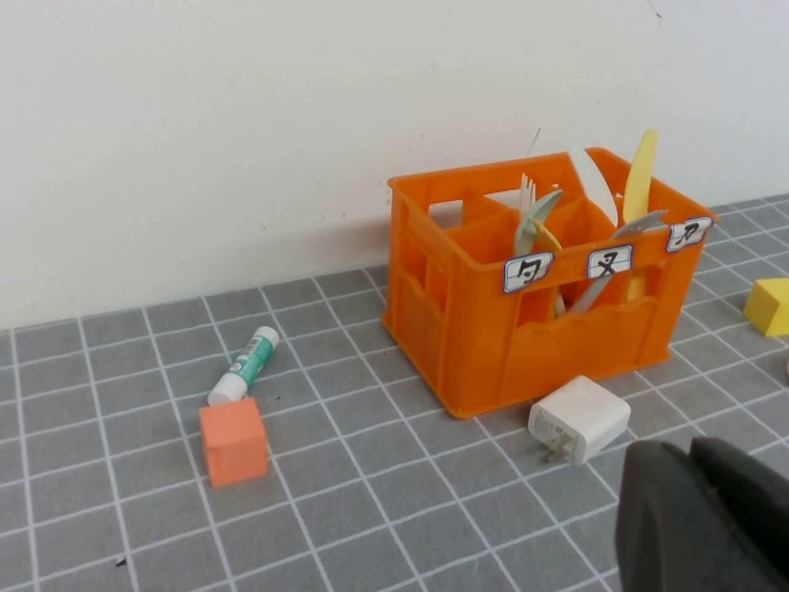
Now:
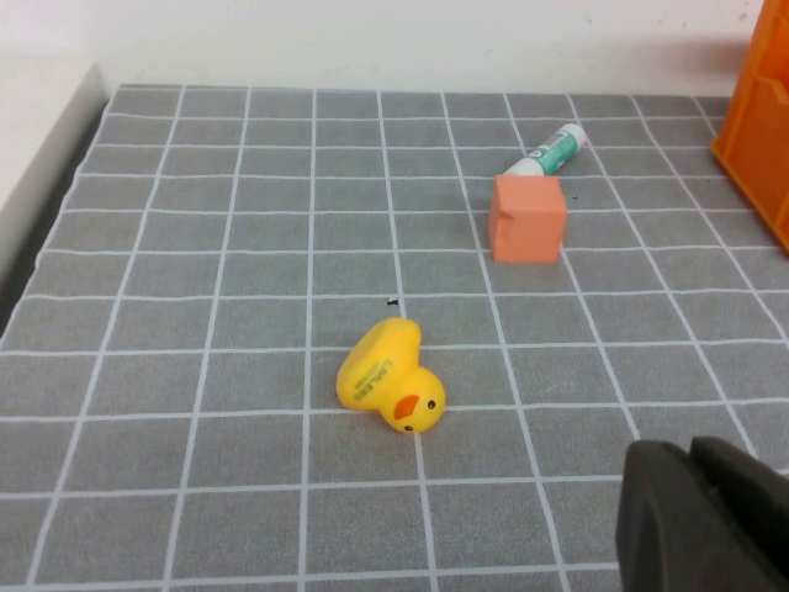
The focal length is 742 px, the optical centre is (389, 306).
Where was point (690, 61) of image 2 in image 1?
[355, 240]
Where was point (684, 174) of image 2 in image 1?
[365, 351]
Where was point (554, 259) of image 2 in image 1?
[265, 471]
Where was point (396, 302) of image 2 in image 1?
[124, 562]
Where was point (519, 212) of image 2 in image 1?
[224, 445]
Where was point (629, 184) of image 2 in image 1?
[322, 372]
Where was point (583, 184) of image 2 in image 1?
[284, 381]
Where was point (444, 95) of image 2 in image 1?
[146, 310]
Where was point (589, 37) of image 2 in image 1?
[267, 238]
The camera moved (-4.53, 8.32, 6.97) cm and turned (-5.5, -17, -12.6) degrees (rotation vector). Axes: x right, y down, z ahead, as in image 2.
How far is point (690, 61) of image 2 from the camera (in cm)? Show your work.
In image 1: (355, 240)
Lens distortion: small
Without the rotation = (355, 240) rotated by (5.5, 17, 12.6) degrees = (603, 183)
Parallax in y = 183 - 61 = 122 px
Pixels from centre = 183 - 306 = -123 px
Depth = (focal length × move down - pixels from centre × move ahead) / parallax = (742 × 8.32 - (-123) × 6.97) / 122 = (6173.44 - (-857.31)) / 122 = 7030.75 / 122 = 57.6 cm
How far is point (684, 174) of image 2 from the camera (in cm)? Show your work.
In image 1: (365, 351)
Lens distortion: small
Without the rotation = (365, 351) rotated by (5.5, 17, 12.6) degrees = (586, 298)
Parallax in y = 298 - 174 = 124 px
Pixels from centre = 298 - 306 = -8 px
Depth = (focal length × move down - pixels from centre × move ahead) / parallax = (742 × 8.32 - (-8) × 6.97) / 124 = (6173.44 - (-55.76)) / 124 = 6229.2 / 124 = 50.2 cm
